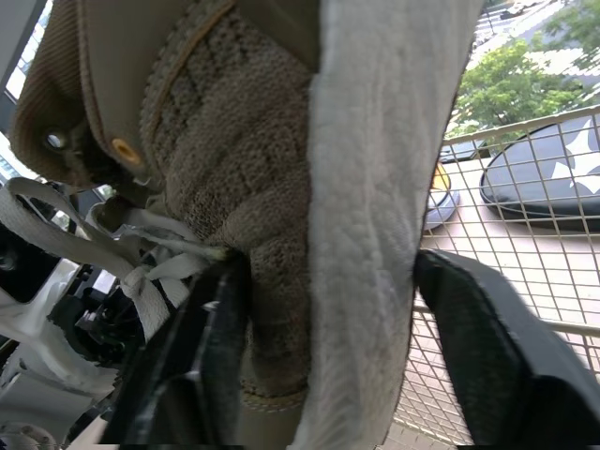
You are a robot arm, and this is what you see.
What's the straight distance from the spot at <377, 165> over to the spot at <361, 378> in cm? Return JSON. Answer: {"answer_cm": 5.1}
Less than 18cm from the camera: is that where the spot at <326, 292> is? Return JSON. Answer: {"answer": true}
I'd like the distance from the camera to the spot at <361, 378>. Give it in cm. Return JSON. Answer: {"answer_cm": 8.9}
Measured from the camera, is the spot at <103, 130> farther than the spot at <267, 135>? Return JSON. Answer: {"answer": true}
